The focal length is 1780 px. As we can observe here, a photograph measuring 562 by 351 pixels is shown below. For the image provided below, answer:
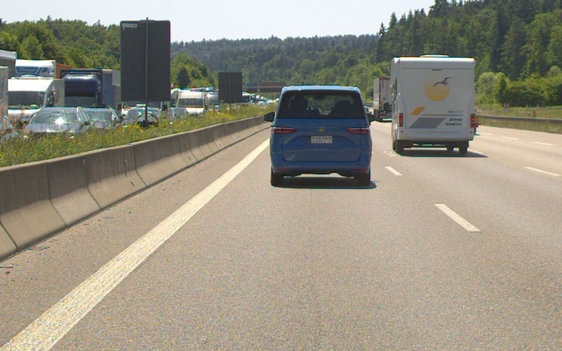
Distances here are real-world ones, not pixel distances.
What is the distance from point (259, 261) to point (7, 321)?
5012 mm

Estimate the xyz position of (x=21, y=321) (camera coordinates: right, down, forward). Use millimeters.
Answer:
(-1797, 1002, 12422)

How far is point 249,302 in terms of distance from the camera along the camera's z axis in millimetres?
13643

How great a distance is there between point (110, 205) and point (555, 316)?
1210cm

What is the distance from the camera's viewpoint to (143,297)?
1395 cm

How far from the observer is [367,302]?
45.0ft

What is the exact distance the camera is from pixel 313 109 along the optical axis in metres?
31.2

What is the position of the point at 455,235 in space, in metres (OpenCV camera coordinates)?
(2.04, 0.70, 20.89)

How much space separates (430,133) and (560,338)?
41.0 m

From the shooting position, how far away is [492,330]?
1206 centimetres

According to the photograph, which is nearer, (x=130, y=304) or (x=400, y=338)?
(x=400, y=338)

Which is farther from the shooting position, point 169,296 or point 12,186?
point 12,186

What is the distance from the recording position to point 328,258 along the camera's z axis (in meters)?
17.6

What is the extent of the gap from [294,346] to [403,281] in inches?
168

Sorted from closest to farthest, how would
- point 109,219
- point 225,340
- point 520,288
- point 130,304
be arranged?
point 225,340 < point 130,304 < point 520,288 < point 109,219

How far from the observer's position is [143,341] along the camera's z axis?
11460 millimetres

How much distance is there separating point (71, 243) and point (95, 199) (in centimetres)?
417

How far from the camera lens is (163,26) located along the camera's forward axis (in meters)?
44.7

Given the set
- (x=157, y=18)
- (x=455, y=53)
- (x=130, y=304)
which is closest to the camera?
(x=130, y=304)

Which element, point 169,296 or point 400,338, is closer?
point 400,338

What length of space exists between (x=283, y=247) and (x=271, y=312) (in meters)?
5.64

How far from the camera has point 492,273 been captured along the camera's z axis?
16201 mm

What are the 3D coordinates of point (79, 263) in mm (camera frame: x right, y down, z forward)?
(-1881, 813, 16743)
